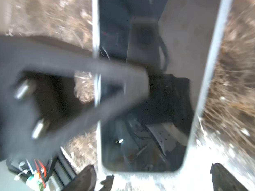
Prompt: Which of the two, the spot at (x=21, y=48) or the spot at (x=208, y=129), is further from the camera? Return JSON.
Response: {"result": "spot at (x=208, y=129)"}

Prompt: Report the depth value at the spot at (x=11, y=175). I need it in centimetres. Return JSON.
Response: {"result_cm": 44.8}

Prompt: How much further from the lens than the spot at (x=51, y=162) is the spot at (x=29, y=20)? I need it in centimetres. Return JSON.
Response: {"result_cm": 6.3}

